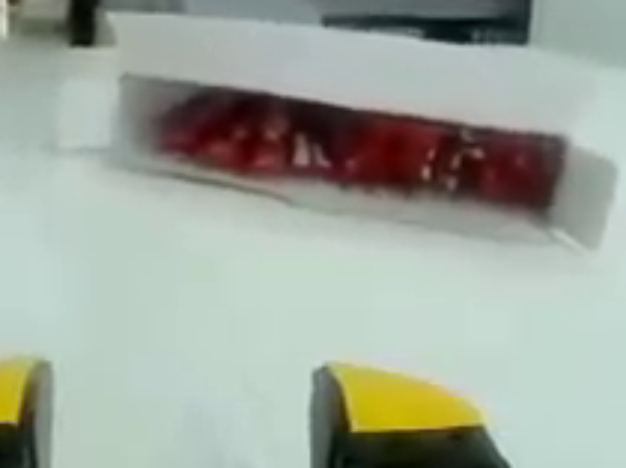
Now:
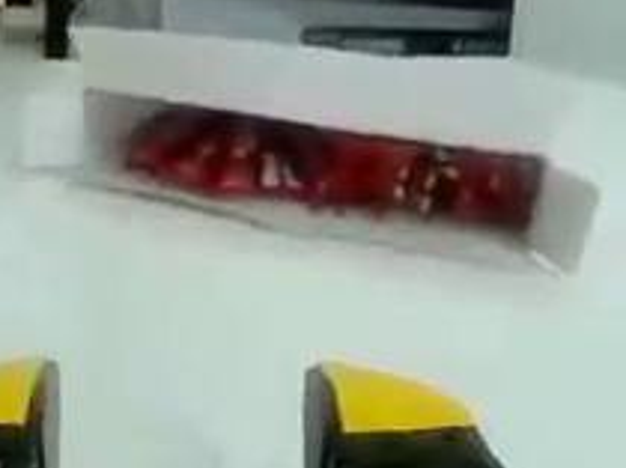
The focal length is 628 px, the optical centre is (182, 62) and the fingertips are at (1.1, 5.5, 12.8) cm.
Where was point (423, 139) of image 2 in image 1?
[450, 120]
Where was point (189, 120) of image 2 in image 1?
[223, 103]
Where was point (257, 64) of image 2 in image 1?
[275, 50]
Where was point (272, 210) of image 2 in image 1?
[304, 188]
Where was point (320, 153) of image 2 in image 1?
[350, 134]
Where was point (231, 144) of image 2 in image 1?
[263, 126]
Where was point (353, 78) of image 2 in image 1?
[374, 63]
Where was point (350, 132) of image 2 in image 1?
[381, 113]
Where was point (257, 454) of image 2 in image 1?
[271, 438]
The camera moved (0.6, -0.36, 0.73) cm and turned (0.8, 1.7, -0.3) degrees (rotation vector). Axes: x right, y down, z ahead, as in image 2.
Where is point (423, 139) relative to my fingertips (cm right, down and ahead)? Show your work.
In image 1: (450, 120)
Lens distortion: large, but it mostly cancels out here
Corrected for the turn = (450, 120) rotated by (-0.8, -1.7, 0.3) degrees = (428, 129)
Parallax in y = 129 - 139 = -10 px
Pixels from centre = 129 - 62 = 67 px
Depth = (focal length * move down - pixels from centre * move ahead) / parallax = (628 * (-0.36) - 67 * 0.73) / (-10) = (-226.08 - 48.91) / (-10) = -274.99 / (-10) = 27.5 cm
Right of the camera: about 11.2 cm
Down from the camera: about 3.6 cm
Offset = (right, down, depth) - fingertips = (11.2, 3.6, 27.5) - (1.1, 5.5, 12.8) = (10.1, -1.9, 14.7) cm
Between the fingers? no
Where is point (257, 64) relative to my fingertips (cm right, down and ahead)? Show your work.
In image 1: (275, 50)
Lens distortion: small
Corrected for the turn = (275, 50) rotated by (-0.8, -1.7, 0.3) degrees = (256, 59)
Parallax in y = 59 - 64 = -5 px, too small to triangulate
Depth by eye: about 29.9 cm
Right of the camera = (x - centre x) * depth / focal length = (257 - 182) * 29.9 / 628 = 3.6 cm
Down from the camera = (y - centre y) * depth / focal length = (64 - 62) * 29.9 / 628 = 0.1 cm
Offset = (right, down, depth) - fingertips = (3.6, 0.1, 29.9) - (1.1, 5.5, 12.8) = (2.5, -5.4, 17.1) cm
Between the fingers? no
